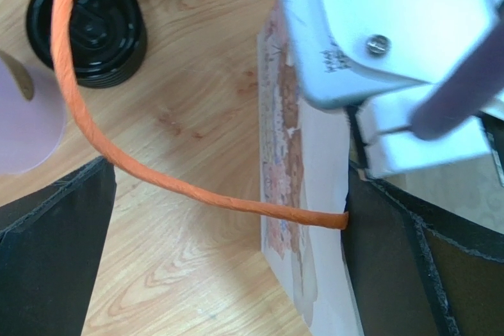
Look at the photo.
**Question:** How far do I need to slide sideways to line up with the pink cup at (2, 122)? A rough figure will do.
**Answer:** 15 cm left.

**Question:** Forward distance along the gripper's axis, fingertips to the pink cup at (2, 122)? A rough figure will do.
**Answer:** 9 cm.

